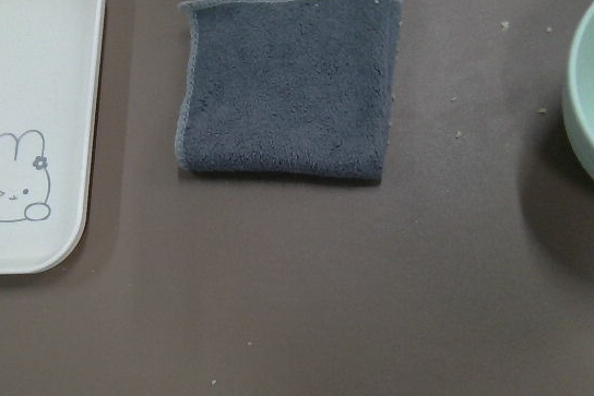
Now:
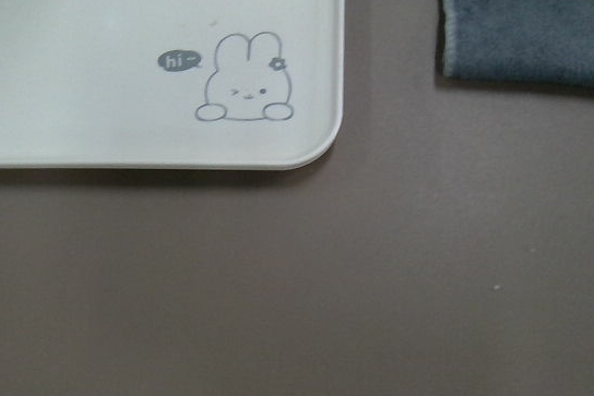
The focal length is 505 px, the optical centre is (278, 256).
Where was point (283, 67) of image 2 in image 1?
[44, 165]
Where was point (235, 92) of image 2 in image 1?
[2, 193]
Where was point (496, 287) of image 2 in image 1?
[215, 381]
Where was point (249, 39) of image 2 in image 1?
[17, 138]
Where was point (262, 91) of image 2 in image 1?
[25, 191]
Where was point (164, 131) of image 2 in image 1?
out of view
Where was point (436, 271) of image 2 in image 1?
[164, 366]
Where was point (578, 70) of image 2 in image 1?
[293, 161]
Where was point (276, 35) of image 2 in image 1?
[41, 133]
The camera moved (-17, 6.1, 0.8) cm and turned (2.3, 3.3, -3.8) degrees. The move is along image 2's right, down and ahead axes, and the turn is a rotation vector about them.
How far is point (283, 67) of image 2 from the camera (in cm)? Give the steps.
Same point in image 1: (44, 165)
Lens distortion: small
Without the rotation = (44, 165) rotated by (-2.3, -3.3, 3.8) degrees = (16, 167)
Parallax in x = 16 - 283 = -267 px
Pixels from centre = 16 - 278 = -262 px
Depth = (focal length * move right - pixels from centre * move ahead) / parallax = (505 * (-17) - (-262) * 0.8) / (-267) = (-8585 - (-209.6)) / (-267) = -8375.4 / (-267) = 31.4 cm
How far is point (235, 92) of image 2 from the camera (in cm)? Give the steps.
Same point in image 1: (2, 193)
Lens distortion: small
Without the rotation = (2, 193) rotated by (-2.3, -3.3, 3.8) degrees = (-31, 192)
Parallax in x = -31 - 235 = -266 px
Pixels from centre = -31 - 278 = -309 px
Depth = (focal length * move right - pixels from centre * move ahead) / parallax = (505 * (-17) - (-309) * 0.8) / (-266) = (-8585 - (-247.2)) / (-266) = -8337.8 / (-266) = 31.3 cm
